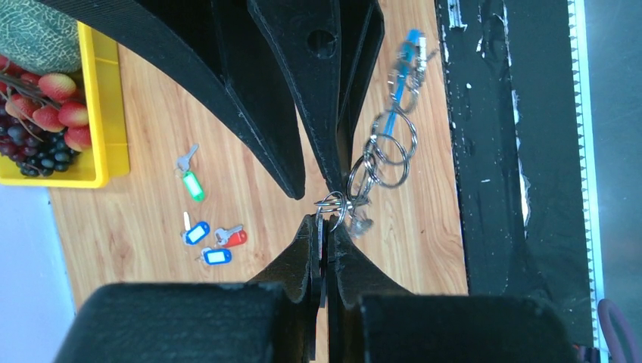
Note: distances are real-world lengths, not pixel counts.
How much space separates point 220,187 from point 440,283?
32.7 centimetres

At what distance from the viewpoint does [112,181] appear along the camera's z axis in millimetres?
548

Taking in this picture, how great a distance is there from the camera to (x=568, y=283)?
0.347m

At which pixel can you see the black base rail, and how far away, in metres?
(484,151), 0.359 metres

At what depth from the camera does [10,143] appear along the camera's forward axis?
490 mm

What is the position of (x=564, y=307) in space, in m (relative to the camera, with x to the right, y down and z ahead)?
(0.259, 0.134, 0.352)

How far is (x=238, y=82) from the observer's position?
0.111 metres

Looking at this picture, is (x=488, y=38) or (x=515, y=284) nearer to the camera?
(x=488, y=38)

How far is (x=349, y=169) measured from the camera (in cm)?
14.5

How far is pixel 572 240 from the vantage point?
1.118 feet

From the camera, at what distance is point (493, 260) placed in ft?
1.214

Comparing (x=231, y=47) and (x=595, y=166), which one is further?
(x=595, y=166)

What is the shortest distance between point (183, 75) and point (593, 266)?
0.419 m

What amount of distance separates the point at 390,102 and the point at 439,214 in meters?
0.144

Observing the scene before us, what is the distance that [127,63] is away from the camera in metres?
0.502

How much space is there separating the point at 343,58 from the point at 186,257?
0.489 metres

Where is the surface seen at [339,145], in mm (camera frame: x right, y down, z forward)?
(5, -15, 127)
